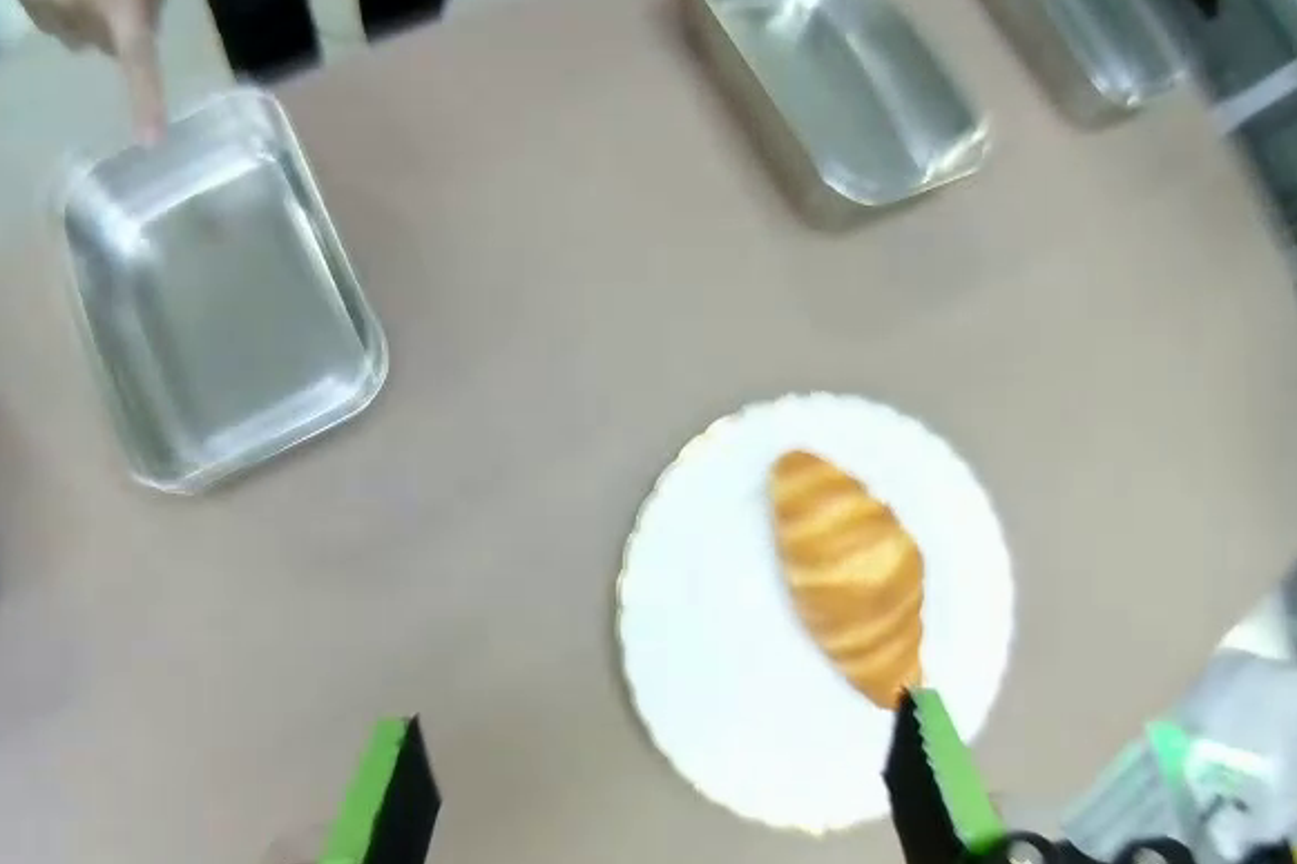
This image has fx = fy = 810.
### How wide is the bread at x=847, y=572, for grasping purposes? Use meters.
About 0.068 meters

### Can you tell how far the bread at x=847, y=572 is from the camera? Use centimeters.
About 37.1 centimeters

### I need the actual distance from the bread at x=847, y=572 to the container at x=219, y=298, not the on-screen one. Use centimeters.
About 34.4 centimeters

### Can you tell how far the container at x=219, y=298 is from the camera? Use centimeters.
About 38.0 centimeters

